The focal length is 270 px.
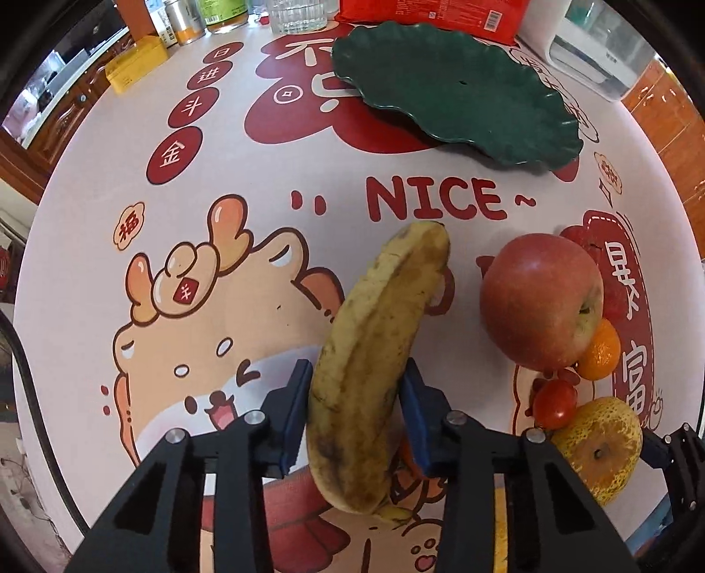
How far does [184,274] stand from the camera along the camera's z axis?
0.14m

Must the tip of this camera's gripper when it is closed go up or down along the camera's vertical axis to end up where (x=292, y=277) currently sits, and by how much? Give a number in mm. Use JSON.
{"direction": "up", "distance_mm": 45}

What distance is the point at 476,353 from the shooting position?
0.418ft

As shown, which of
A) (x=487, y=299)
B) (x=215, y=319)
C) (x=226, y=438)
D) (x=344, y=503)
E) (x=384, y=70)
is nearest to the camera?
(x=226, y=438)

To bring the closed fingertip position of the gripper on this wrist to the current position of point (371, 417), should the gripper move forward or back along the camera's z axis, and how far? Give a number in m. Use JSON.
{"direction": "back", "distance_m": 0.037}

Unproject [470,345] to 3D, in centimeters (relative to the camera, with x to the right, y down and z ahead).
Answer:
(6.1, 2.4, 12.8)

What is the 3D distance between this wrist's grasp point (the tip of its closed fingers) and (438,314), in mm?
52

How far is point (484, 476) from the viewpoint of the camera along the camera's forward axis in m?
0.05

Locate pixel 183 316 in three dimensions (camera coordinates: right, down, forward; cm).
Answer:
(-9.3, 1.0, 13.0)

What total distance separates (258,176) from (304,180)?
30mm

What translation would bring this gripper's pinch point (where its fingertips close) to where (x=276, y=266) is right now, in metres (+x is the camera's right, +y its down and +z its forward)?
(-0.038, -0.052, 0.006)

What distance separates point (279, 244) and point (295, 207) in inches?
0.94

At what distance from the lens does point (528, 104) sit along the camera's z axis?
0.17m

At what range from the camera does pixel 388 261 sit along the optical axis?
0.355 feet

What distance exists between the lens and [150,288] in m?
0.13

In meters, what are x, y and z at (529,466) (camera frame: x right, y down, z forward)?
(0.050, 0.047, 0.052)

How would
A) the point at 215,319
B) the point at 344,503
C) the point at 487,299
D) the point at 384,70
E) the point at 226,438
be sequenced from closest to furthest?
the point at 226,438, the point at 344,503, the point at 487,299, the point at 215,319, the point at 384,70

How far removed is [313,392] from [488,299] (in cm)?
8.2

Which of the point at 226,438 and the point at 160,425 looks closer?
the point at 226,438

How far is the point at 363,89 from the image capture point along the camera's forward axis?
136 millimetres

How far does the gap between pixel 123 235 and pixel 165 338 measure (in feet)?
0.30

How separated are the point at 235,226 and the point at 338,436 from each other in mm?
122

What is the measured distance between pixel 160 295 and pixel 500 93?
12.52 inches

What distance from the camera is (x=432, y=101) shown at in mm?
160

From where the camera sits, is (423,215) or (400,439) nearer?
(400,439)

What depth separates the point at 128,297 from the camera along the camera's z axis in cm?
13.2
